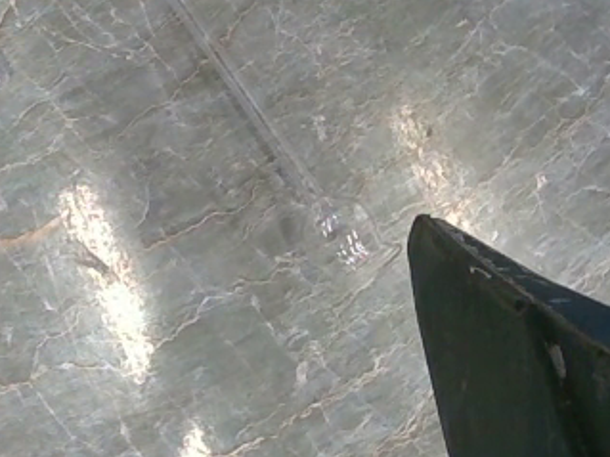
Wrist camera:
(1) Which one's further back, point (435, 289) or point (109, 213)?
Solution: Point (109, 213).
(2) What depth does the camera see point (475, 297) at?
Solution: 11.9 centimeters.
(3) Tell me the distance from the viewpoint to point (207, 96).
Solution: 30.4 centimeters.
